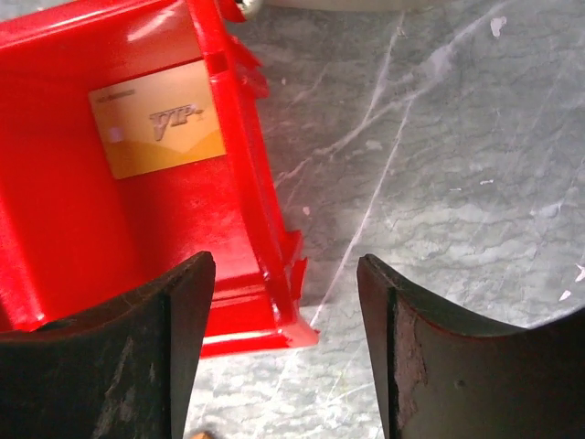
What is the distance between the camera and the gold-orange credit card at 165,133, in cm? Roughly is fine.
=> 21 centimeters.
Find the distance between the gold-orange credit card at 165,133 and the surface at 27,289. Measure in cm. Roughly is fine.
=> 11 centimeters.
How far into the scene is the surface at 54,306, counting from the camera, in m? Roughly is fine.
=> 0.17 meters.
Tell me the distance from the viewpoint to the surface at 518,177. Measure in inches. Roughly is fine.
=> 8 inches.
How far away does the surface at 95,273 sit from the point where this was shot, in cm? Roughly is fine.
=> 20 centimeters.
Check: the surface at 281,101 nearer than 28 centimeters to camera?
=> Yep.
